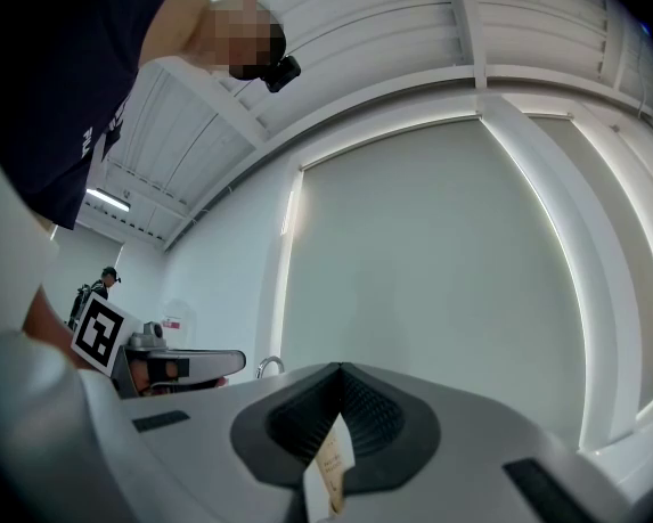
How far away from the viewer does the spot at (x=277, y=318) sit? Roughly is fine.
1017 mm
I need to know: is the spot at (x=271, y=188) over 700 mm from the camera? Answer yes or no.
Yes
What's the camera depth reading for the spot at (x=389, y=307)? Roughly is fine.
741 mm
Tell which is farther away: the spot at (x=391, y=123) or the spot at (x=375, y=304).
The spot at (x=391, y=123)
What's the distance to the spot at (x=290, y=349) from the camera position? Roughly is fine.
925 mm
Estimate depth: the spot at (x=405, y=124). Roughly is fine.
1064 mm
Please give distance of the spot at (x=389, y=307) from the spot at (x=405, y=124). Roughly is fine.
1353 mm
